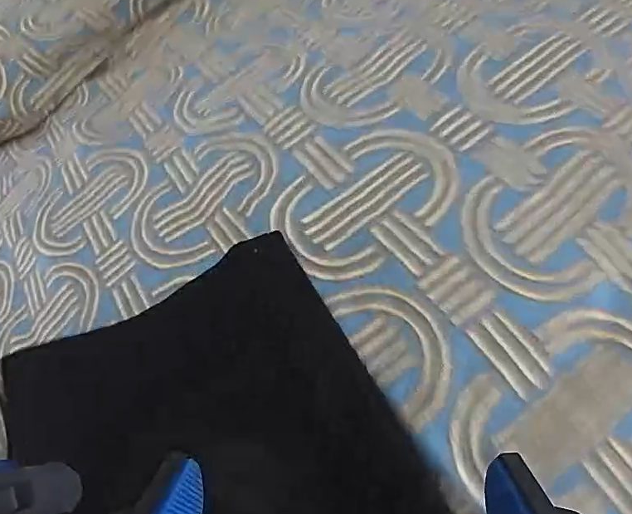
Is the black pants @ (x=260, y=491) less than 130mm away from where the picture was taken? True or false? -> false
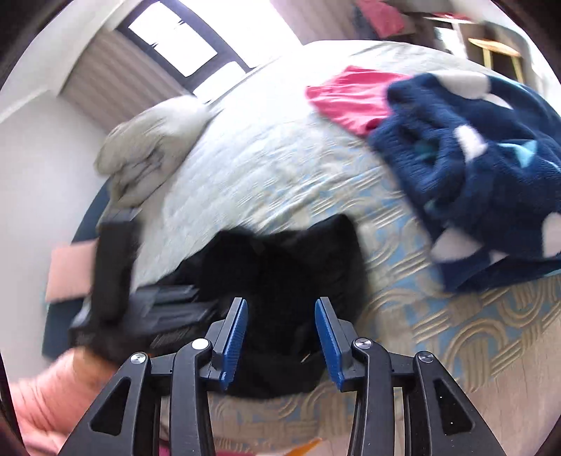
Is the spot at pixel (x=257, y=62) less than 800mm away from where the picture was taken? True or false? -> false
